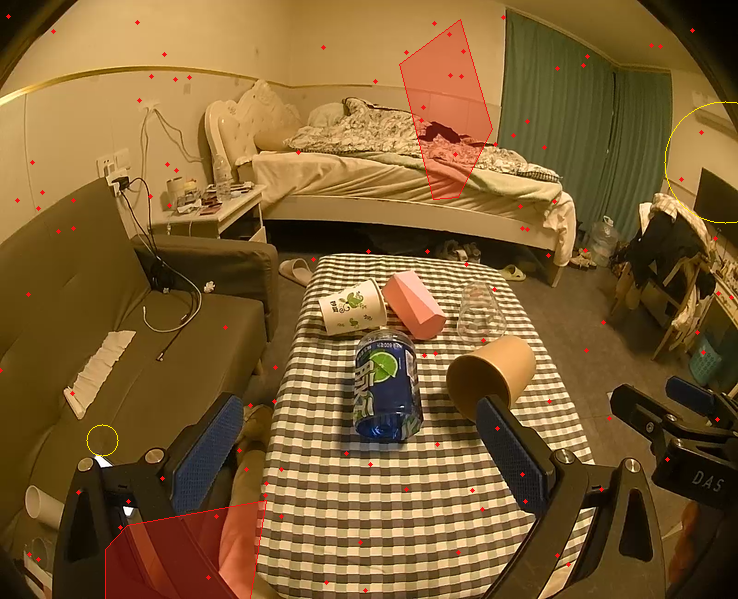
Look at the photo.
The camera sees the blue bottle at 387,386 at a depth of 10.4 inches.
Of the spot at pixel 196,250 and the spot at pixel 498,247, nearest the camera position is the spot at pixel 196,250.
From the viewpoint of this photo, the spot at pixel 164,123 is 32.2 inches away.
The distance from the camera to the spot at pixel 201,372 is 23.1 inches.
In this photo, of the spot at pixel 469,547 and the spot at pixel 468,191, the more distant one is the spot at pixel 468,191.
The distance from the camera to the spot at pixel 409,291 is 15.8 inches.
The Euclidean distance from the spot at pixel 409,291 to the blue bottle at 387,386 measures 7.0 inches.
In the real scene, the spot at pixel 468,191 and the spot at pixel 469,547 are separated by 58.0 inches, point to point.
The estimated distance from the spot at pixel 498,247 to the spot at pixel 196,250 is 69.9 inches.
